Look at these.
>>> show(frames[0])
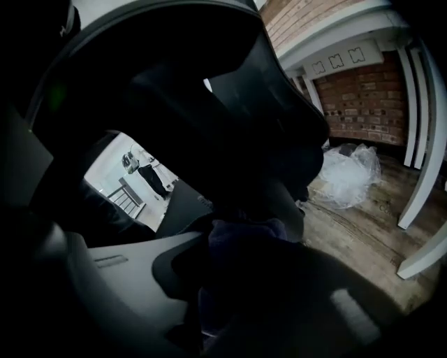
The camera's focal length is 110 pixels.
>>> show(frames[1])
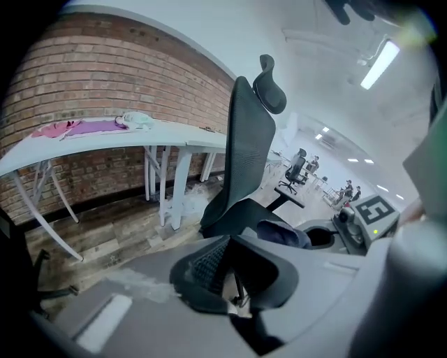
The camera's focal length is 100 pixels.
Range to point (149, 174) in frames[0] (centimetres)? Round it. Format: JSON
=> {"answer_cm": 193}
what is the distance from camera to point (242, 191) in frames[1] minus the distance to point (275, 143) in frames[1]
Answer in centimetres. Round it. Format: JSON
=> {"answer_cm": -248}
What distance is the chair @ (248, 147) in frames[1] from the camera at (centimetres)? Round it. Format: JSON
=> {"answer_cm": 37}
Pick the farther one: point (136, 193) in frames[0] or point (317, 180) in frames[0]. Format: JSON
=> {"answer": "point (136, 193) in frames[0]"}
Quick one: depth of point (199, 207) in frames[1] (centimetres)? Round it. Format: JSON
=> {"answer_cm": 105}
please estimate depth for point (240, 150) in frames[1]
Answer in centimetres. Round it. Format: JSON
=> {"answer_cm": 33}
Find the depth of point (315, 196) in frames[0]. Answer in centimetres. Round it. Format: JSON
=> {"answer_cm": 52}
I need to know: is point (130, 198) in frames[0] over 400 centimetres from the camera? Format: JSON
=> {"answer": false}
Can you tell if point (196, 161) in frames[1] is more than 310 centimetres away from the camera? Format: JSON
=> {"answer": false}
